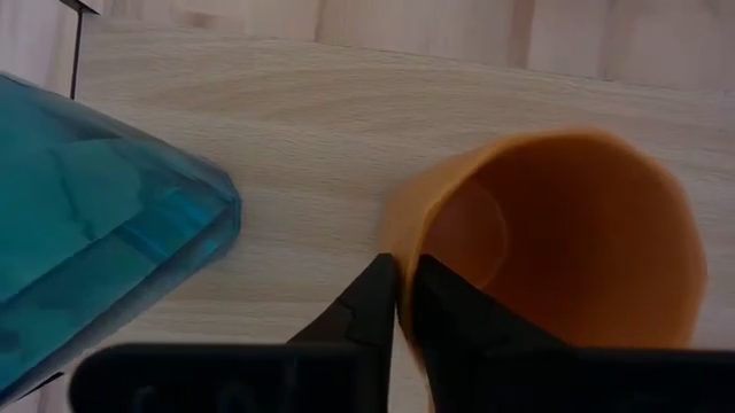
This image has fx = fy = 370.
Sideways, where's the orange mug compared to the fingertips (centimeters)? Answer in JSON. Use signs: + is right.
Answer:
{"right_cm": 6.5}
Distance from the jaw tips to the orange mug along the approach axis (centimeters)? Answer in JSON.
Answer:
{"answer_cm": 5.0}
